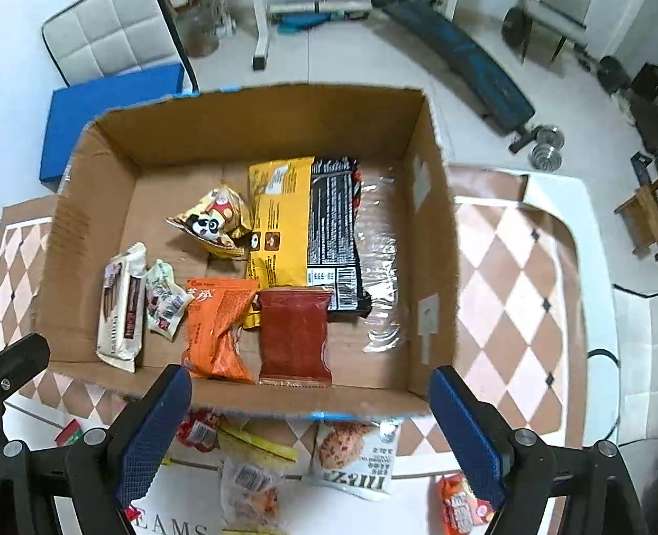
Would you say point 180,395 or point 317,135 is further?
point 317,135

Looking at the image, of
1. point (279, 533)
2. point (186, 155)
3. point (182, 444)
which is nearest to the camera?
point (279, 533)

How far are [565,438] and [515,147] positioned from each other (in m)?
1.307

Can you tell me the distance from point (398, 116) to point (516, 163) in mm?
1219

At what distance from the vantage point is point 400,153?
32.0 cm

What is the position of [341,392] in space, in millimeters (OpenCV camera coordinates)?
(11, 101, 251)

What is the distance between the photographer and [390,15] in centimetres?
124.8

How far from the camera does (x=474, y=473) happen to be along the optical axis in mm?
69

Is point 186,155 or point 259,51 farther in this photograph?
point 259,51

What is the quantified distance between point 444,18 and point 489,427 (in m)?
1.821

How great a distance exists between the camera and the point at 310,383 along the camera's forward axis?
0.271m

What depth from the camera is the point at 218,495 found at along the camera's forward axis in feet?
0.814

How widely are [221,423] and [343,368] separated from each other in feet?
0.412

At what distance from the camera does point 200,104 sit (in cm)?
25.4

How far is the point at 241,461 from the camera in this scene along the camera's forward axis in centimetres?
22.9

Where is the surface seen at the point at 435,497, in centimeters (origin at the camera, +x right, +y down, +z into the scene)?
(10.7, 21.9, 24.6)

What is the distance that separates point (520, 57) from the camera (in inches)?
55.70

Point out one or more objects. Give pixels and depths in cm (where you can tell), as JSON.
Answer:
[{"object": "weight bench", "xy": [459, 52], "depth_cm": 116.3}, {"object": "clear bag", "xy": [250, 491]}, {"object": "cookie pack", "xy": [354, 454], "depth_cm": 24.8}, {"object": "yellow-and-black pack", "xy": [306, 221], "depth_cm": 27.9}, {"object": "orange bag", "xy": [216, 327], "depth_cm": 24.8}, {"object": "small orange pack", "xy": [462, 507], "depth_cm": 22.1}]
